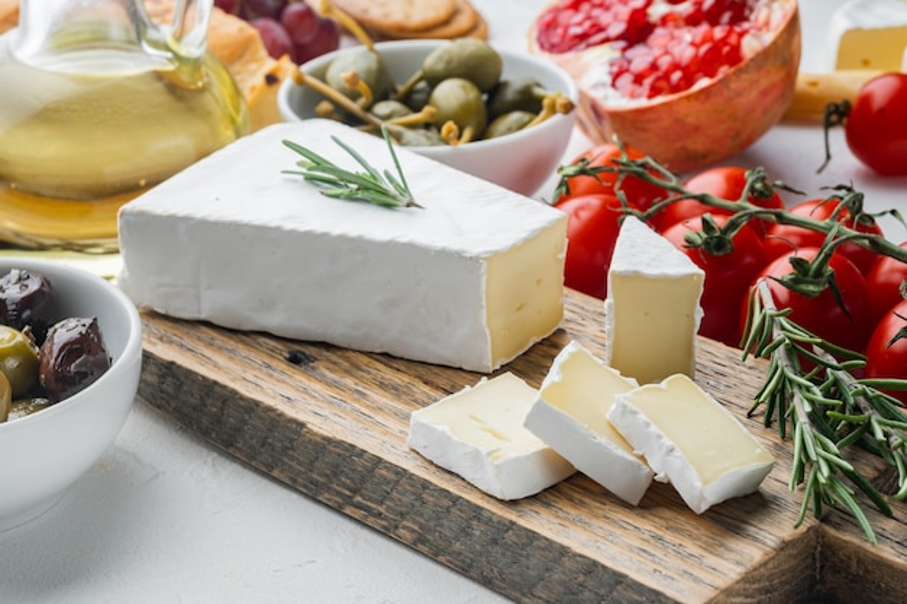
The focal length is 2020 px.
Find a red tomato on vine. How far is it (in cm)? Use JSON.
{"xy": [722, 277], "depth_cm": 61.0}
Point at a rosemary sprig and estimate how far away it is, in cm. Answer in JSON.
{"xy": [822, 412], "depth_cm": 53.3}
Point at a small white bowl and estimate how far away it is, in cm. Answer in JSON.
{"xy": [471, 157], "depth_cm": 67.2}
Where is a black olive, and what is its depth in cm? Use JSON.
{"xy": [71, 357], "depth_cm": 53.1}
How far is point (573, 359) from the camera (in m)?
0.536
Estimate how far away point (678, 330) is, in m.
0.564
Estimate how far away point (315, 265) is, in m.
0.590
